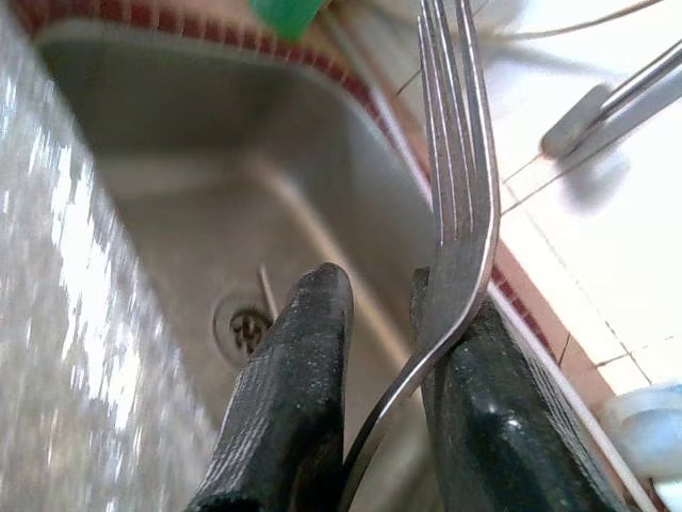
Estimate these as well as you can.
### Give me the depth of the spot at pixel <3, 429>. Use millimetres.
105

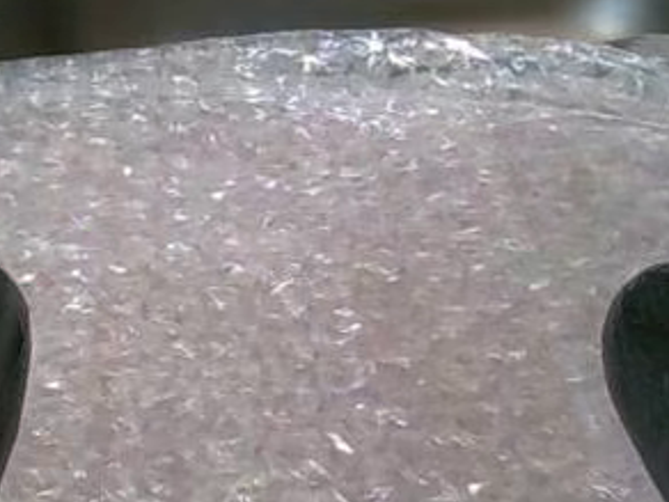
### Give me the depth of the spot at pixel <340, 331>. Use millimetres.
172

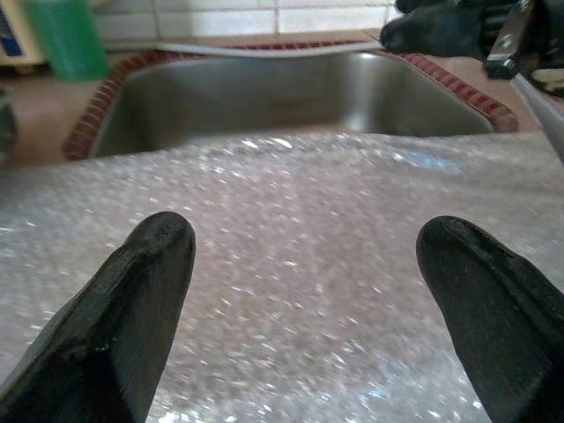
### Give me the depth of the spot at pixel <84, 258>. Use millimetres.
179

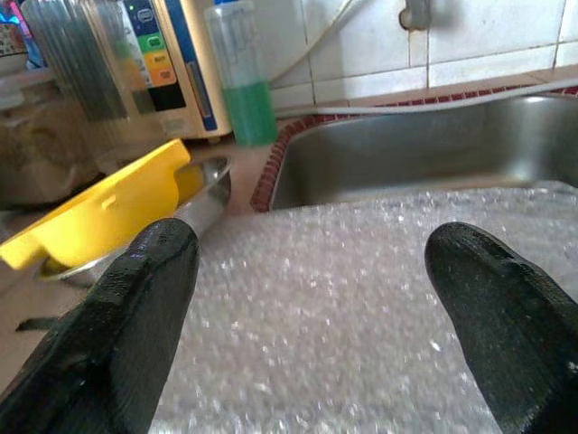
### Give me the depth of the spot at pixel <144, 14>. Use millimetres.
420

